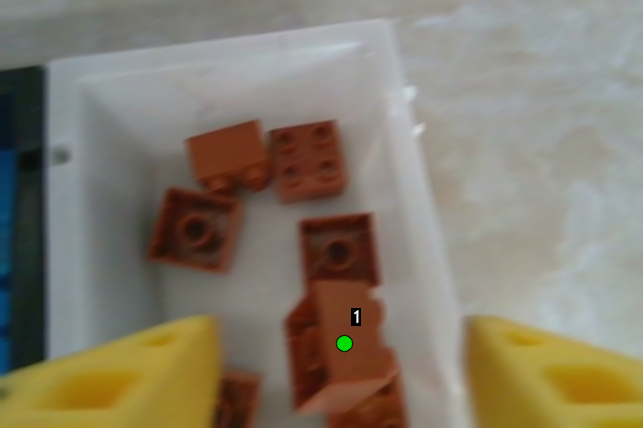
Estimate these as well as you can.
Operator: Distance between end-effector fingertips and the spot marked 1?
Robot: 22 mm.
